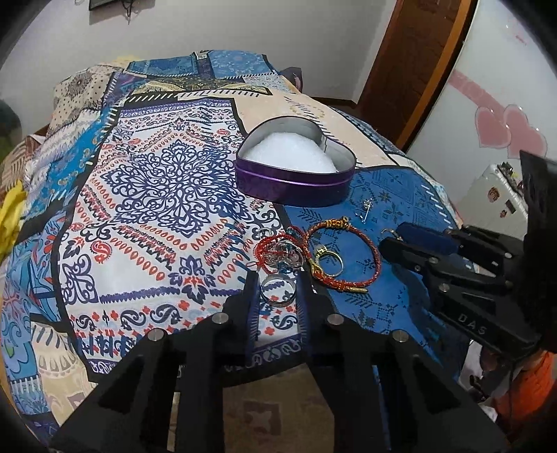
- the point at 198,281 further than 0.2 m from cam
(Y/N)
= N
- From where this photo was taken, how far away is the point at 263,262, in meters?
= 0.136
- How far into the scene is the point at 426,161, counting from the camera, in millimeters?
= 947
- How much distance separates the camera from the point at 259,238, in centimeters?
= 15.2
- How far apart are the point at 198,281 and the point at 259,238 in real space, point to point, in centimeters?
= 6.1
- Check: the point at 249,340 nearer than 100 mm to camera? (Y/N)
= Y
